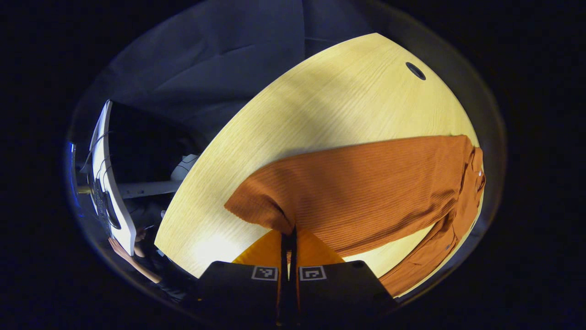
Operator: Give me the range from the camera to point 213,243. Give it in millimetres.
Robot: ~136 mm
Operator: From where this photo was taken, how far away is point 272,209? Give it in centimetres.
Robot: ~12.8 cm
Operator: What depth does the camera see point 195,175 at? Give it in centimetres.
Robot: ~13.5 cm
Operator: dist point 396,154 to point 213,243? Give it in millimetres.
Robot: ~245 mm
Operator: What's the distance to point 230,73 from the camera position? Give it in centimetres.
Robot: ~38.6 cm
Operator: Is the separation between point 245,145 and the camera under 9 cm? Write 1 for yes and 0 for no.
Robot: 0
